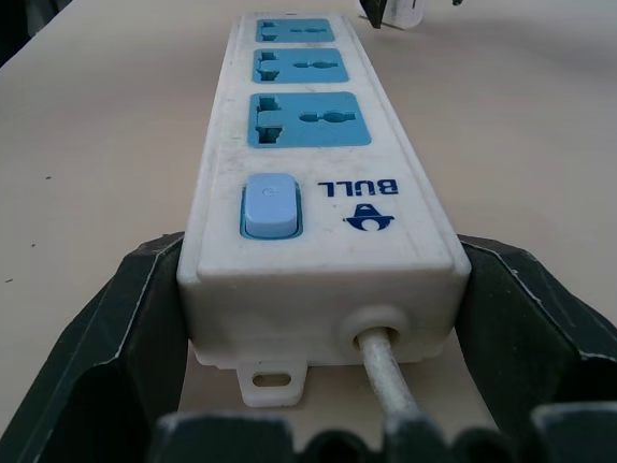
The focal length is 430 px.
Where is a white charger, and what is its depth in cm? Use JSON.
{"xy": [323, 254], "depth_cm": 7.8}
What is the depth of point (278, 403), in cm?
9.5
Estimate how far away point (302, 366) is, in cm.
9.1
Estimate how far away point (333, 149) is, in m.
0.10
